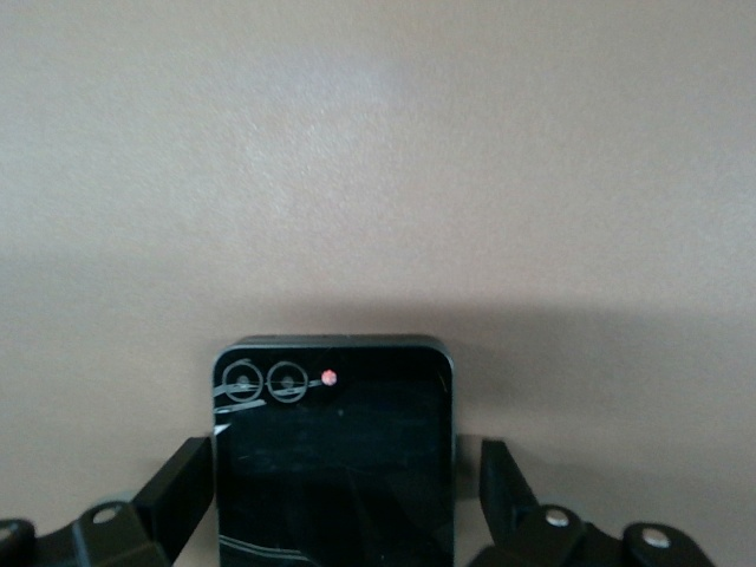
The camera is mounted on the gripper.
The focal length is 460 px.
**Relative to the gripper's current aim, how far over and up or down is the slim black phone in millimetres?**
Left 3 mm; up 19 mm.

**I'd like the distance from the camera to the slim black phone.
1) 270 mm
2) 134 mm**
2

